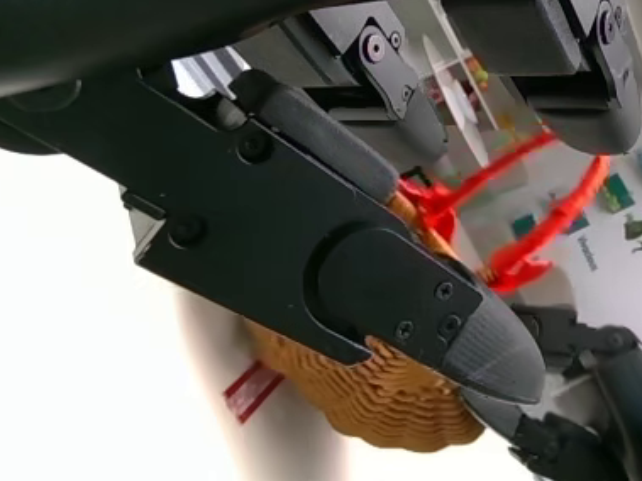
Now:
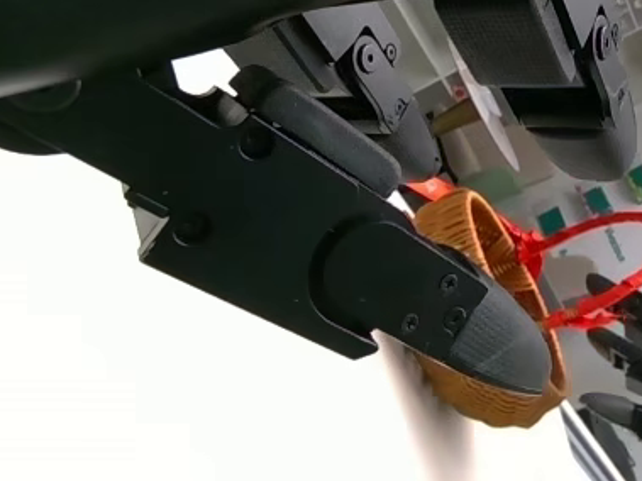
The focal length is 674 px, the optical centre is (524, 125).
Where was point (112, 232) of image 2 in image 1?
[7, 264]
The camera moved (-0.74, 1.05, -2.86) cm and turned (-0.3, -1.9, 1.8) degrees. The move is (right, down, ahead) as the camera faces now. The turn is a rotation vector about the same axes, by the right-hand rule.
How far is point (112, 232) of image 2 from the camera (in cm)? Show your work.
Same point in image 1: (7, 264)
Lens distortion: too large to triangulate
Depth: about 28.1 cm
